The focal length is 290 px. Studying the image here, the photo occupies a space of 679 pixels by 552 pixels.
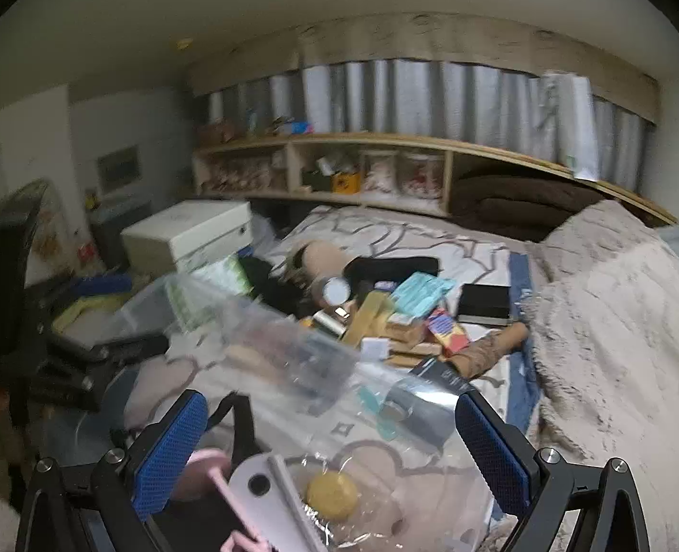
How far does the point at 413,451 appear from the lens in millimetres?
335

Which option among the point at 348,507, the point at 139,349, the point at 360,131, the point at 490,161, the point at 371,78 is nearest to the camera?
the point at 139,349

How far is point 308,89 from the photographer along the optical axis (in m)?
1.316

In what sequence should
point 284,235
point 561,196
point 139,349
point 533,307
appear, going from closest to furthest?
point 139,349
point 533,307
point 561,196
point 284,235

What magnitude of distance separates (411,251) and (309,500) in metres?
0.707

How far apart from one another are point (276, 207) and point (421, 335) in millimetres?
1159

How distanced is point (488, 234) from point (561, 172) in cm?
38.1

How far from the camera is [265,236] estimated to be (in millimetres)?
1406

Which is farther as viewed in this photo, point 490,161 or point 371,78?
point 371,78

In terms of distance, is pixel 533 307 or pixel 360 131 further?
pixel 360 131

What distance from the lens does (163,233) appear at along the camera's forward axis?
0.609 m

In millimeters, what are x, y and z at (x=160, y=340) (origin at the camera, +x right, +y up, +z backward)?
(-116, -39, -162)

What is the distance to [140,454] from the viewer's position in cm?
6.3

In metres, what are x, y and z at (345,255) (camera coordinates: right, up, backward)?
(0.016, 0.049, -0.712)

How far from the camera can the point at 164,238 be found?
1.892 feet

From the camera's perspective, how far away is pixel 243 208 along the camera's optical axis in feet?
2.464

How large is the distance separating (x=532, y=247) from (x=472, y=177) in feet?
1.115

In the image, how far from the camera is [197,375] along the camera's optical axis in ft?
1.460

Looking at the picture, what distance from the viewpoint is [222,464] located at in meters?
0.274

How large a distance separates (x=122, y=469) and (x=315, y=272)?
1.958 feet

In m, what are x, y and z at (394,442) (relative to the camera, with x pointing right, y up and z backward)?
(0.077, -0.226, -0.351)

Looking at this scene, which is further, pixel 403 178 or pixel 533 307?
pixel 403 178

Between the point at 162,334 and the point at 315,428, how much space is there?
0.947 ft
